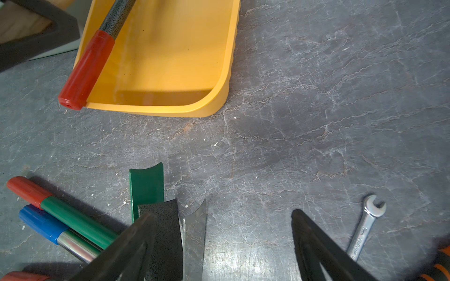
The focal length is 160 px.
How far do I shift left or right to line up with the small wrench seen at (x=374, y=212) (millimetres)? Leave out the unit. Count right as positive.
169
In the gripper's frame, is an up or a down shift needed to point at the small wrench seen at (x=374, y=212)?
down
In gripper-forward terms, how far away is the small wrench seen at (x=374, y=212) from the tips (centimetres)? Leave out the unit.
6.0
